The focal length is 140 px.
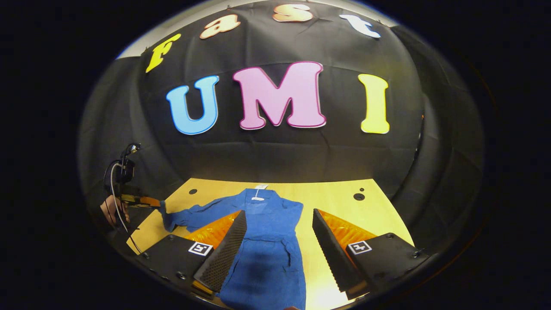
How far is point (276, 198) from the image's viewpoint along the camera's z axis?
0.57m

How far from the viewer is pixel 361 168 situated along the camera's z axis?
1.999ft

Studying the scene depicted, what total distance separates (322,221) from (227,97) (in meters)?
0.60

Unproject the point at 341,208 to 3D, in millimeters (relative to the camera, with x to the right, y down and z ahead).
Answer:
(263, 227, 486)

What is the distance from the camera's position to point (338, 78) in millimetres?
414

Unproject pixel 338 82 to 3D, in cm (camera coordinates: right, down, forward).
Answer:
(23.9, -33.9, 42.2)

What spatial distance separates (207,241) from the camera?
7.8 centimetres

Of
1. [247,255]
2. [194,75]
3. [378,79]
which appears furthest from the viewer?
[194,75]

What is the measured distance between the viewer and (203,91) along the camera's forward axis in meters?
0.50

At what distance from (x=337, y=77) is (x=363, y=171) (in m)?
0.53

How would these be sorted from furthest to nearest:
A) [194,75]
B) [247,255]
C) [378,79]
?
[194,75], [378,79], [247,255]

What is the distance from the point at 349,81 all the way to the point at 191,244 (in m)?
0.65

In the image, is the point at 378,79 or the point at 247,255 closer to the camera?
the point at 247,255

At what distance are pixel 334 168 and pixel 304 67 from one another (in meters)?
0.53

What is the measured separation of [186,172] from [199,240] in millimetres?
908

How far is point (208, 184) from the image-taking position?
74.0 cm

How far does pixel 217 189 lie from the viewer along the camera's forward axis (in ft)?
2.28

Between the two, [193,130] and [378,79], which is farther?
[193,130]

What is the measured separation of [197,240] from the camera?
0.254 feet

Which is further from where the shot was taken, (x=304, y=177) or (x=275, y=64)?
(x=304, y=177)

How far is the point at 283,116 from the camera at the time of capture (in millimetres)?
532

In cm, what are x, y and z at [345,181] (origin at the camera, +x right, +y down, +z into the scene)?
(36.4, 13.4, 66.7)

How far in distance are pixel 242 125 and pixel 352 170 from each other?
1.925ft
